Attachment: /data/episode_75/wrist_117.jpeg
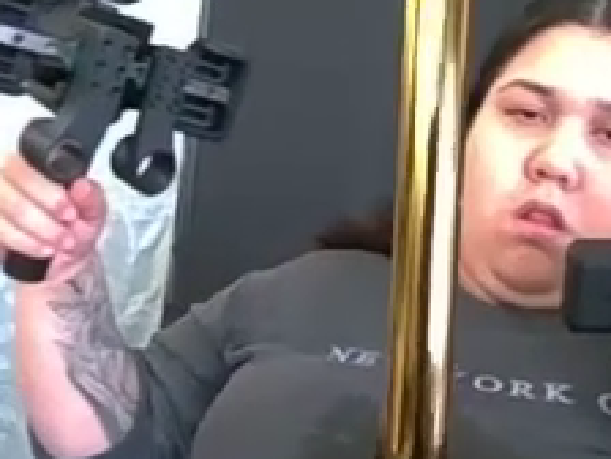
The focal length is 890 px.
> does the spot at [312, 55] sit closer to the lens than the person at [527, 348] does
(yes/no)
No.
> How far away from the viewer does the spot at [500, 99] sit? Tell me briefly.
About 24.6 inches.
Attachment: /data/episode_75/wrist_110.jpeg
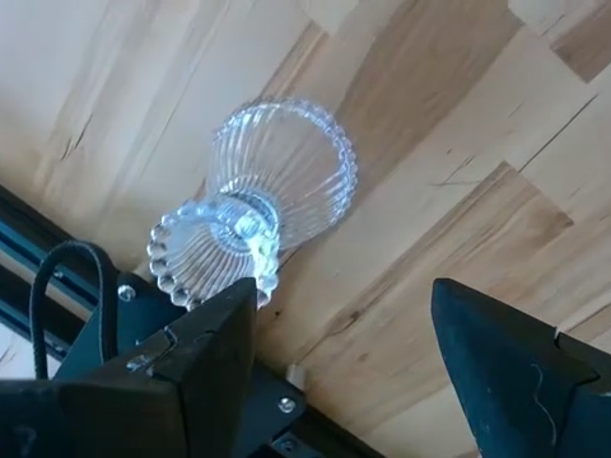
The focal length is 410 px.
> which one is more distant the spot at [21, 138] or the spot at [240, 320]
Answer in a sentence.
That would be the spot at [21, 138].
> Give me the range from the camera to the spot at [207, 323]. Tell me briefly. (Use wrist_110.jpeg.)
3.1 inches, roughly.
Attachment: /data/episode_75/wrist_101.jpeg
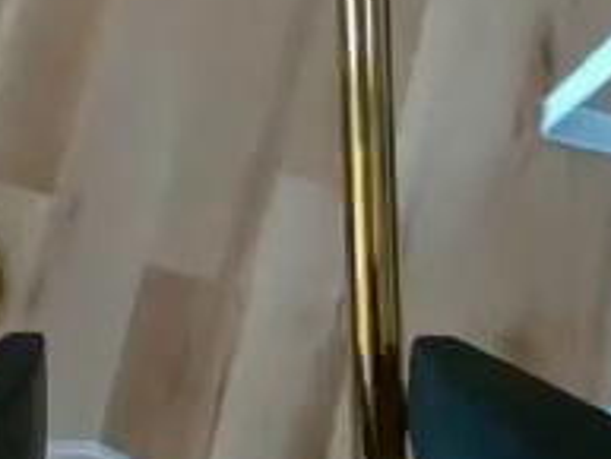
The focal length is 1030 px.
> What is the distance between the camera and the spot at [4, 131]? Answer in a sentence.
The spot at [4, 131] sits about 16.8 inches away.
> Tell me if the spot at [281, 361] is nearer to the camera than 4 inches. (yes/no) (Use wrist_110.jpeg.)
No.
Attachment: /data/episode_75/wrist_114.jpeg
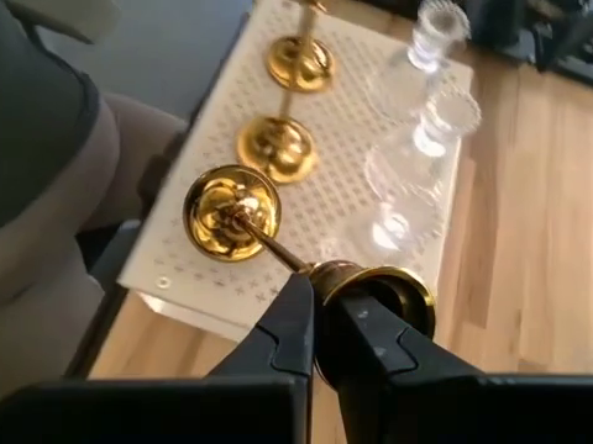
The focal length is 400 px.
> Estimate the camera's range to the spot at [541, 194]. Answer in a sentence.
The camera is 22.5 inches from the spot at [541, 194].
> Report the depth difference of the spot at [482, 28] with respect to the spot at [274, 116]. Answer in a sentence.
It's 11.9 inches farther away.
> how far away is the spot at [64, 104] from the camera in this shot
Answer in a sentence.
I'd say 22.5 inches.
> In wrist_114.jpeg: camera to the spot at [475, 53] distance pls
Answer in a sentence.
It's roughly 25.7 inches from the lens.
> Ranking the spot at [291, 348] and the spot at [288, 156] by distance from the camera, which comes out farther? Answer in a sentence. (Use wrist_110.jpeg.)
The farther one is the spot at [291, 348].
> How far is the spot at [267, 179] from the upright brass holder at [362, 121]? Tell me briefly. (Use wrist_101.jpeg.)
Around 12.6 inches, point to point.
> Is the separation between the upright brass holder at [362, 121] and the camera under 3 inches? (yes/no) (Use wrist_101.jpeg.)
No.
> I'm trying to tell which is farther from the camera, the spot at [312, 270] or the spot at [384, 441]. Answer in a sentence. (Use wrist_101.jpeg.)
It would be the spot at [312, 270].
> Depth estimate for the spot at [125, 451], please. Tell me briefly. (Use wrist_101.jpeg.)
16.0 inches from the camera.
